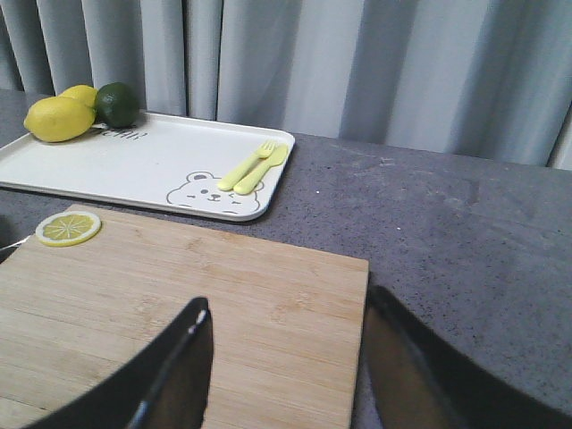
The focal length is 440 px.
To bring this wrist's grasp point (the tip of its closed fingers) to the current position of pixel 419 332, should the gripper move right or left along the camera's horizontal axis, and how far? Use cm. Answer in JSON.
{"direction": "right", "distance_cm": 2.4}

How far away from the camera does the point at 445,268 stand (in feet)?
1.499

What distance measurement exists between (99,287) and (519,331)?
36.6 cm

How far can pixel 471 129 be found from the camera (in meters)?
0.717

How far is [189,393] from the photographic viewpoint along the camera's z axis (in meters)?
0.086

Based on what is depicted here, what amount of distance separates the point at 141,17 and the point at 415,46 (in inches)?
17.59

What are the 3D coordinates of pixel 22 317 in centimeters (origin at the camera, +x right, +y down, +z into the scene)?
(-20.2, 8.8, 34.5)

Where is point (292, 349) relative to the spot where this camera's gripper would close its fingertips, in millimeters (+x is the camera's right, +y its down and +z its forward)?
(4, 78, 217)

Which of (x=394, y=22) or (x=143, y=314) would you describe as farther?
(x=394, y=22)

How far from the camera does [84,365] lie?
31.3 centimetres

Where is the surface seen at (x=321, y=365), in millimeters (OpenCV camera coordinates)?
(28, 118, 323)

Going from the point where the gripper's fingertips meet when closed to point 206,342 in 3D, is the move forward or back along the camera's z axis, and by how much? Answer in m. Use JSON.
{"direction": "back", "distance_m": 0.017}

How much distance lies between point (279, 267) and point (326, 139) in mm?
366

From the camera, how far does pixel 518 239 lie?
0.514 m

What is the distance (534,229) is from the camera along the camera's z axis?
0.533 meters

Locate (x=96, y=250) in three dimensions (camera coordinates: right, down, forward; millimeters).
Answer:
(-176, 44, 419)

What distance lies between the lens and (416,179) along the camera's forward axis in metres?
0.629

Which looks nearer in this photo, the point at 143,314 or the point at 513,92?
the point at 143,314

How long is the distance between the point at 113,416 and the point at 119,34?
2.673 ft

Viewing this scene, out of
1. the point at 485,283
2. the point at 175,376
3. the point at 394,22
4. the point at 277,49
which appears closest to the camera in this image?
the point at 175,376

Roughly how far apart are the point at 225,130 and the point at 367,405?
506mm

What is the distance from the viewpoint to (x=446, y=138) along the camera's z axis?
2.361ft

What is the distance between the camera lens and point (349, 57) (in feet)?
2.263

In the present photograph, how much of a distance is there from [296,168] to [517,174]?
0.332 meters

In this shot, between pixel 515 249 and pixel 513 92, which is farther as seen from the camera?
pixel 513 92

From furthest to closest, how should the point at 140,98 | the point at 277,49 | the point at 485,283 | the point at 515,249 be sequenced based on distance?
1. the point at 140,98
2. the point at 277,49
3. the point at 515,249
4. the point at 485,283

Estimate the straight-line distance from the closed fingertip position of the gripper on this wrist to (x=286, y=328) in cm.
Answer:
24.5
